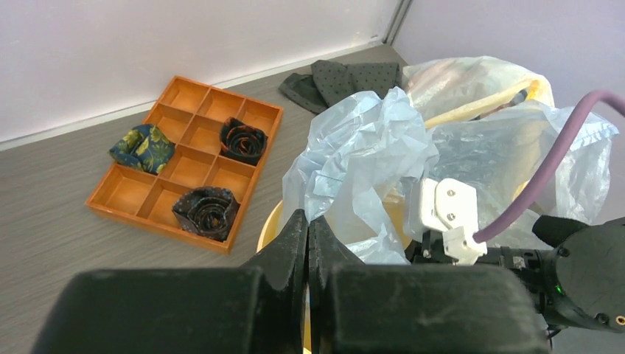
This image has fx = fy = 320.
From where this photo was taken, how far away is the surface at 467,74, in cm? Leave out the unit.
60.9

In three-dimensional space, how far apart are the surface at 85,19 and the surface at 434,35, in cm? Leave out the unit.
82.8

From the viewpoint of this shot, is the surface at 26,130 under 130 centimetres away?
Yep

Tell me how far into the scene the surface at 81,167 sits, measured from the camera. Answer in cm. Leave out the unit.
63.1

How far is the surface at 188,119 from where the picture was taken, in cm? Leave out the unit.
70.3

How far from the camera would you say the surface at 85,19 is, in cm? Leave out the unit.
54.9

